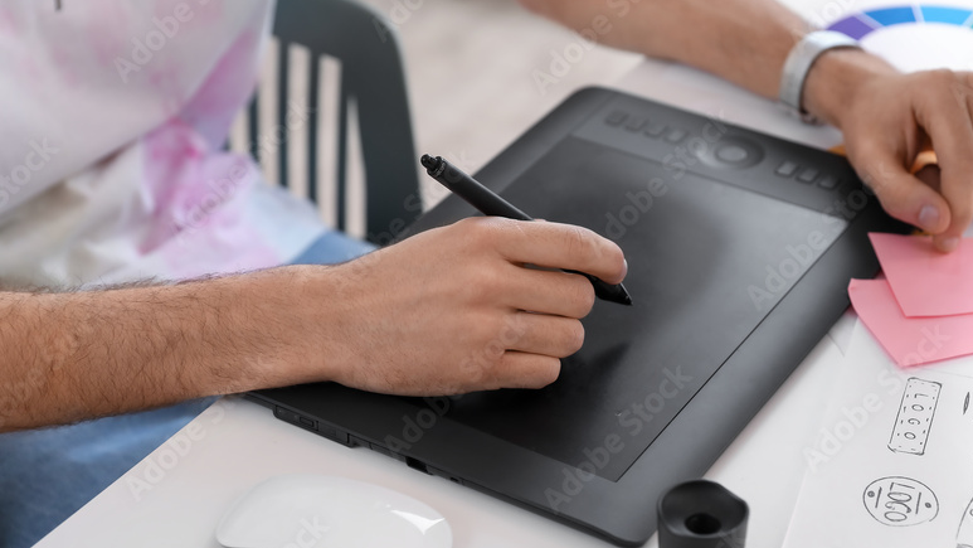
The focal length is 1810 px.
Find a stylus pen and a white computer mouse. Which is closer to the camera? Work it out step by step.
Stylus pen: pixel (505, 209), depth ≈ 91.9 cm
White computer mouse: pixel (340, 529), depth ≈ 82.0 cm
Compare the depths: 82.0 < 91.9
Closer: white computer mouse
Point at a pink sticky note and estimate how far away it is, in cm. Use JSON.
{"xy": [925, 329], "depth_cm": 92.2}
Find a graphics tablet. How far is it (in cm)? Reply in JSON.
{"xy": [680, 330], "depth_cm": 91.1}
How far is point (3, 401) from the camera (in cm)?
90.4
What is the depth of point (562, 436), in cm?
86.1
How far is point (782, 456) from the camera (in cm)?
86.8
